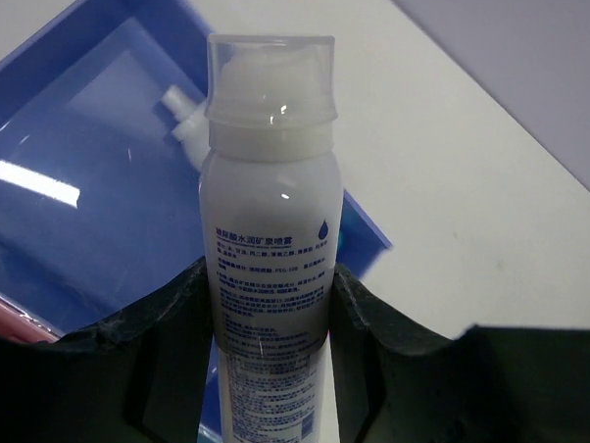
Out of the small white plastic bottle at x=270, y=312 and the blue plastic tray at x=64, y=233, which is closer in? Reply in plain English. It looks like the small white plastic bottle is nearer.
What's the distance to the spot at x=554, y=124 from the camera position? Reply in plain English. That's 41.3cm.
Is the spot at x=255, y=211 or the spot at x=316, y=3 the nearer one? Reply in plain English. Should be the spot at x=255, y=211.
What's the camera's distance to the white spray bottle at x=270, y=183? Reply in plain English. It's roughly 9.8cm from the lens.
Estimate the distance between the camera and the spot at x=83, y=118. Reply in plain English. Somewhere near 24.4cm.
